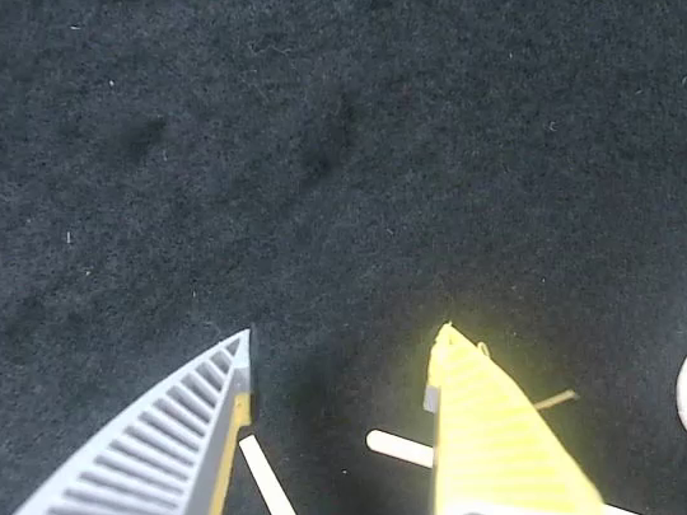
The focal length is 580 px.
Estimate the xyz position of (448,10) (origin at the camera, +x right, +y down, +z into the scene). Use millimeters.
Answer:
(35, -82, 197)

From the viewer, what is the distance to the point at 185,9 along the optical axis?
17.8 cm

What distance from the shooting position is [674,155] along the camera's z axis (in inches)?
7.99

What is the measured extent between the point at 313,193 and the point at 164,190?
4.4 cm

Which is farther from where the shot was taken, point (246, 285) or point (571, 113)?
point (571, 113)

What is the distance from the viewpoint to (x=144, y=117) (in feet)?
0.55

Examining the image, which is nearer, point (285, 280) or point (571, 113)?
point (285, 280)

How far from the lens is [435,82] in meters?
0.19

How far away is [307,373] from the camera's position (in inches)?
6.43

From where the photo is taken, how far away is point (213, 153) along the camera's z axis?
0.17m

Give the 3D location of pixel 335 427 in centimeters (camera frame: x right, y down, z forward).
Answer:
(-0.2, 4.8, 16.2)

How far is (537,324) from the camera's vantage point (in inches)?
7.10

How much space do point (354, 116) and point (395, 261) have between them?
0.05 m

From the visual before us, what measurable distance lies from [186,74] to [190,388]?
10.8 cm

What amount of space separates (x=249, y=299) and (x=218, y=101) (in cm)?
6.1

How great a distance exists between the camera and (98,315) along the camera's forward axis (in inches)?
6.11

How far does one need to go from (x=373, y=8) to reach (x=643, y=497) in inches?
6.79

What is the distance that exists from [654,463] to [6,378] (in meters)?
0.19

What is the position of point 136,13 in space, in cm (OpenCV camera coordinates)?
(-6.3, -7.4, 17.5)

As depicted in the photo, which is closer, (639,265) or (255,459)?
(255,459)

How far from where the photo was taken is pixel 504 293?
0.18 m
